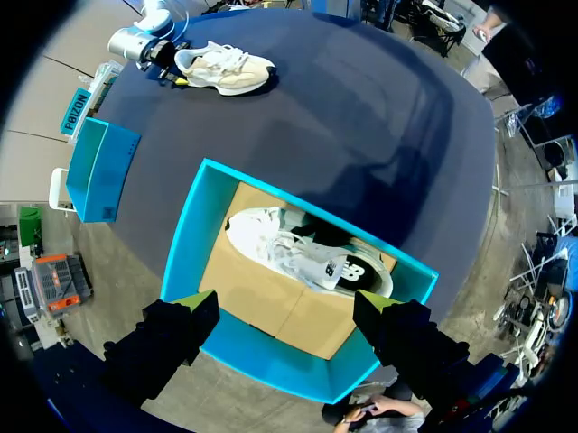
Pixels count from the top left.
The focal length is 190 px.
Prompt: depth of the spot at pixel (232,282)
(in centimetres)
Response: 38.2 cm.

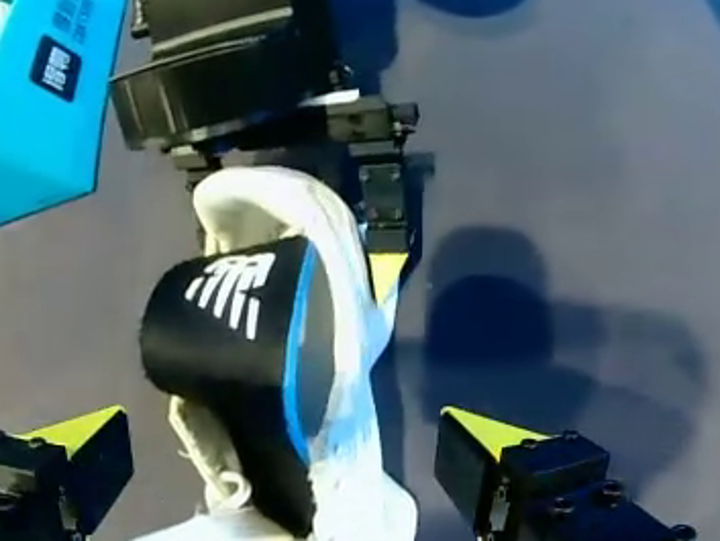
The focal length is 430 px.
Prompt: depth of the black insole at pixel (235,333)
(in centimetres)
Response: 13.7 cm.

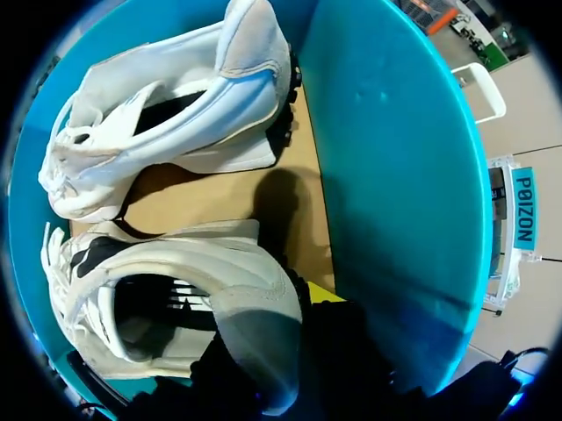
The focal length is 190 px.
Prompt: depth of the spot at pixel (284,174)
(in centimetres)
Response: 15.8 cm.

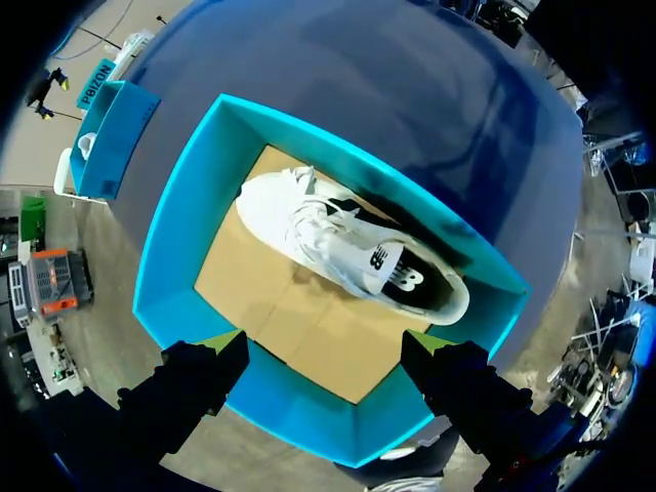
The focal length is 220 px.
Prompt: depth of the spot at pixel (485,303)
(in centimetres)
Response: 19.5 cm.

